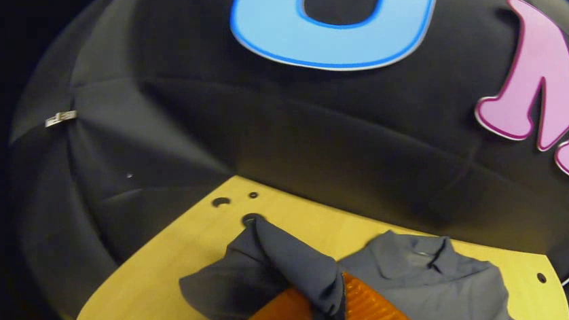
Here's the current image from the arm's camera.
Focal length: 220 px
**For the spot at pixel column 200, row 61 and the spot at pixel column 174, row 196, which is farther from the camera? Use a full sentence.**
Between the spot at pixel column 200, row 61 and the spot at pixel column 174, row 196, the one lying at greater depth is the spot at pixel column 174, row 196.

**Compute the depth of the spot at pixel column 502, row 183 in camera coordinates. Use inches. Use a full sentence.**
The spot at pixel column 502, row 183 lies at roughly 9.4 inches from the camera.

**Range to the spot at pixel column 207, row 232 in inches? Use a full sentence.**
The distance between the lens and the spot at pixel column 207, row 232 is 15.9 inches.

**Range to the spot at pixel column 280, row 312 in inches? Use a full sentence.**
Judging by eye, the spot at pixel column 280, row 312 is 3.4 inches from the camera.

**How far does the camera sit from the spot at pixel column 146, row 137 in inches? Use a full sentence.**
In camera coordinates, the spot at pixel column 146, row 137 has a depth of 19.1 inches.

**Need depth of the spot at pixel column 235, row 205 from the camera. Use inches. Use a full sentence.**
The spot at pixel column 235, row 205 has a depth from the camera of 19.3 inches.

